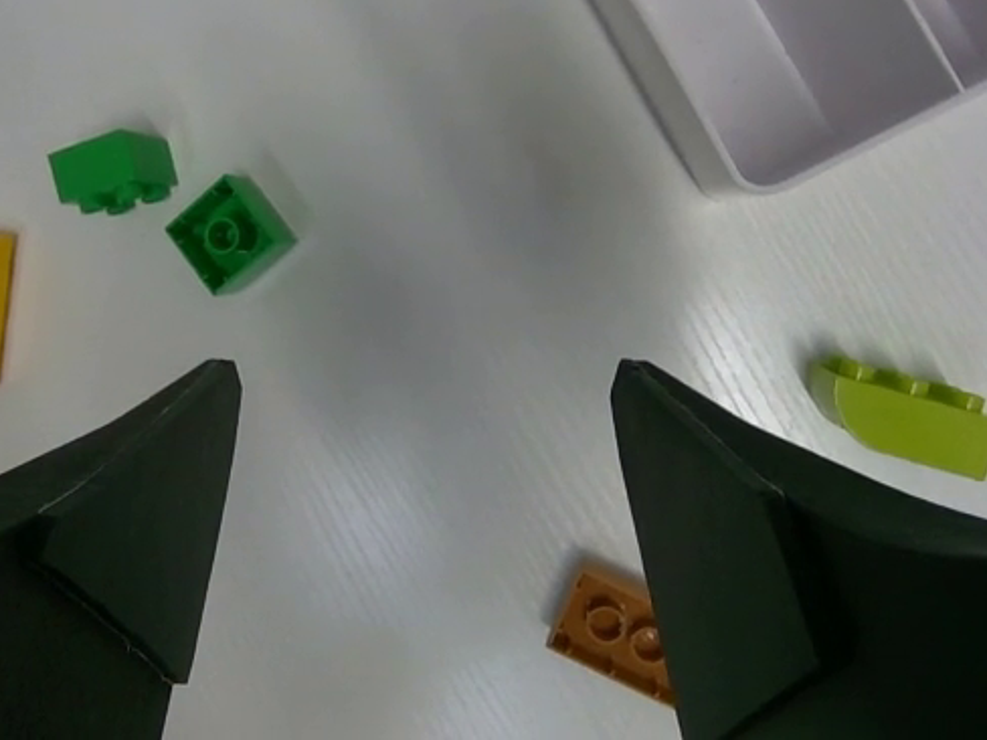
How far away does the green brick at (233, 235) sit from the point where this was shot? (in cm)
I'd say 29.3 centimetres.
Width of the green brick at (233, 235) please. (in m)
Close to 0.036 metres.
